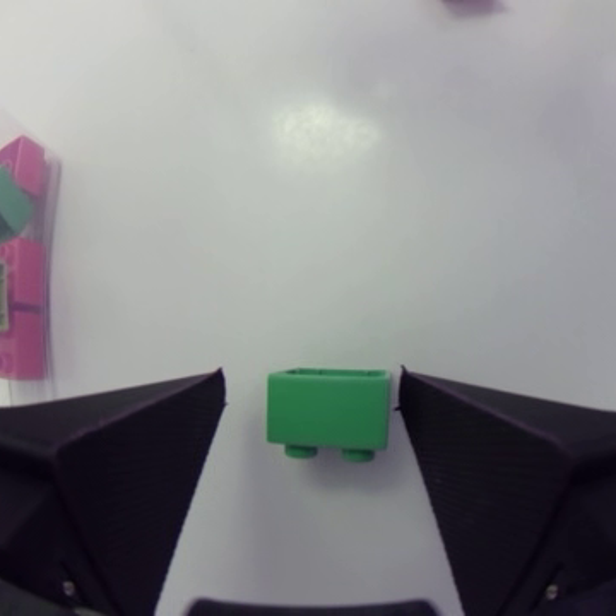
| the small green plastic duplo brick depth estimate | 9.4 cm. |
